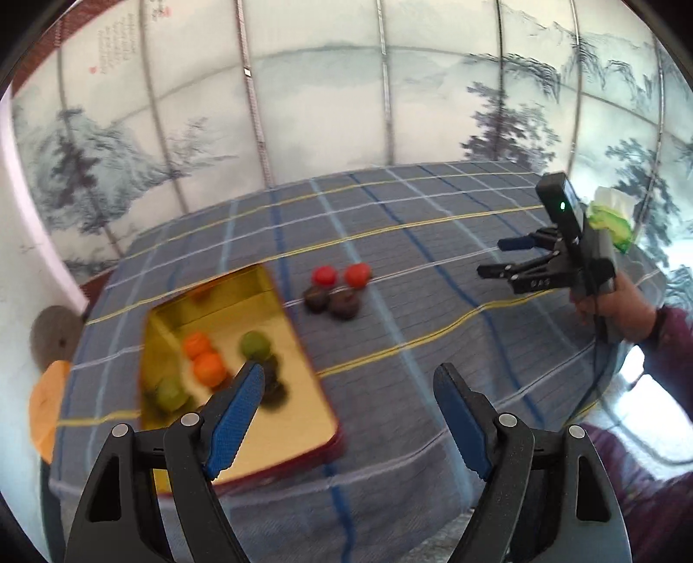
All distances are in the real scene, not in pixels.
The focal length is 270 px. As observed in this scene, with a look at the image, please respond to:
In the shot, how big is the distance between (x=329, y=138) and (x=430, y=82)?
47.0cm

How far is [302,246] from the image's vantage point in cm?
42.8

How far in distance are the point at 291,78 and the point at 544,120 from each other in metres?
1.108

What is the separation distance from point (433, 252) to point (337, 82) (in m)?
0.796

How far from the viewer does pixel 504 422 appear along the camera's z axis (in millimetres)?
66

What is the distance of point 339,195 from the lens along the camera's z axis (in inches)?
22.14

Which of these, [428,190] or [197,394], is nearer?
[197,394]

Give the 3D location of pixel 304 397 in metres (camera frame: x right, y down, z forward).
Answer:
(-0.042, 0.101, 0.240)

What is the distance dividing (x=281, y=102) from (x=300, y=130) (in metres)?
0.133

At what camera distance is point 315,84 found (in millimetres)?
725

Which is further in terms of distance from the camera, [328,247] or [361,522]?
[328,247]

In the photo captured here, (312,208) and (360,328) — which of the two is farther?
(312,208)

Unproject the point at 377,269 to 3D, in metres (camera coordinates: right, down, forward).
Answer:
(0.041, -0.032, 0.367)

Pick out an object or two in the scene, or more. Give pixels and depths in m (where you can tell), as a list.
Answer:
- orange stool (42, 407)
- stone disc (51, 338)
- painted screen (347, 108): 0.817 m

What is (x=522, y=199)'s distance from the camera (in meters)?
0.522

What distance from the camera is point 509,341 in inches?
10.04

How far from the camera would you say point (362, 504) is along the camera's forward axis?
0.529 ft

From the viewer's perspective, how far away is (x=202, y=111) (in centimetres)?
73.5
